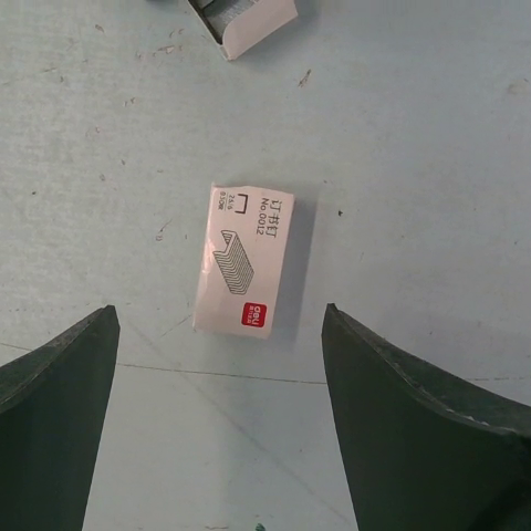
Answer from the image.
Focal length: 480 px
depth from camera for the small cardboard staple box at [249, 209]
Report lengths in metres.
The small cardboard staple box at [249, 209] sits about 0.171 metres away.

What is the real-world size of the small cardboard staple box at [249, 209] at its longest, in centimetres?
Somewhere around 5.3 centimetres.

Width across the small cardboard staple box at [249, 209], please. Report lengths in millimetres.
It measures about 29 millimetres.

